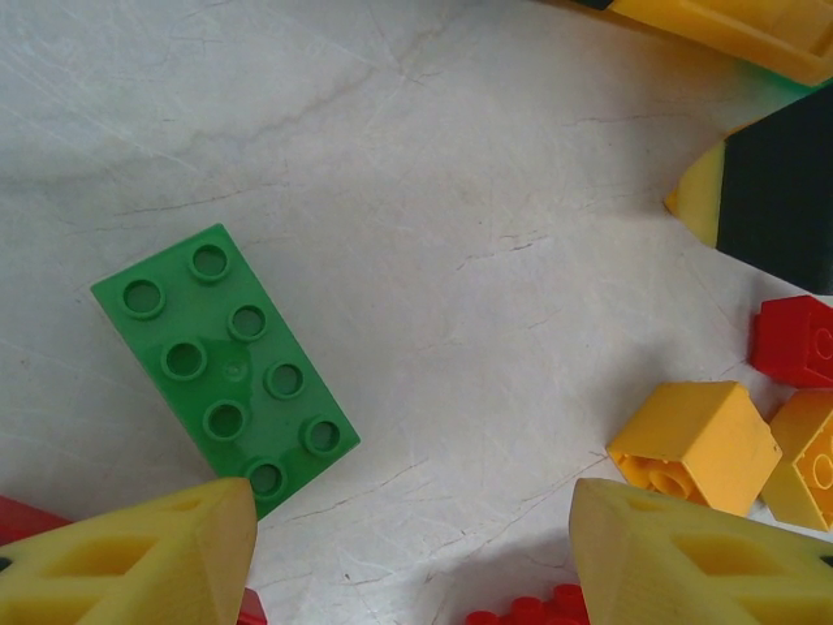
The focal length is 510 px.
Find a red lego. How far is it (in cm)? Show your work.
Position in the image: (794, 326)
Endpoints: (791, 298), (791, 384)
Apparent span = 384 - 298 = 86 px
Real span ≈ 3.6 cm
Depth = focal length · real span / apparent span = 510 · 3.6 / 86 = 21.3 cm
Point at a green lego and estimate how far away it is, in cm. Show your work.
Position in the image: (191, 311)
Endpoints: (155, 255), (306, 483)
Apparent span = √((306 - 155)² + (483 - 255)²) = 273 px
Real span ≈ 6.2 cm
Depth = focal length · real span / apparent span = 510 · 6.2 / 273 = 11.6 cm
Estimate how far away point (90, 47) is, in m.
0.131
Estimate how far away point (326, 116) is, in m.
0.155
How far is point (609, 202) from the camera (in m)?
0.198
